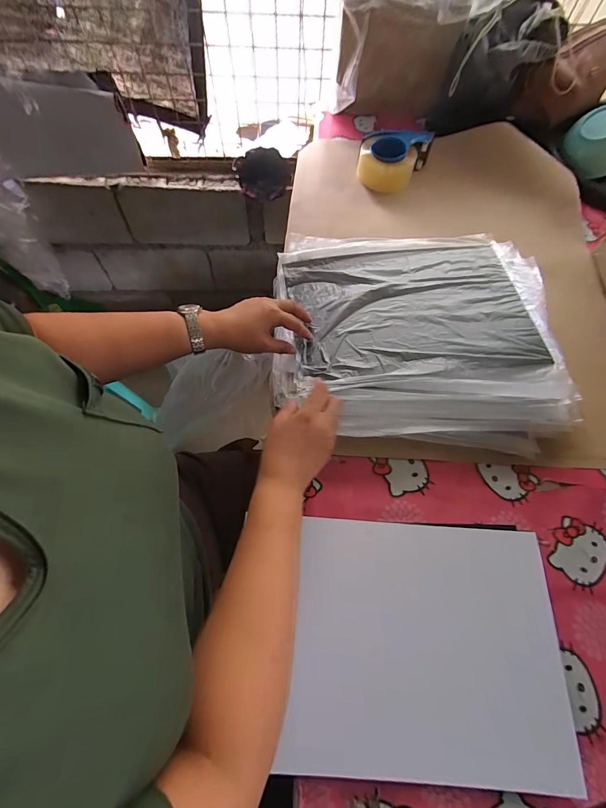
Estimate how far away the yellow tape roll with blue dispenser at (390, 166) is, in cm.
76.4
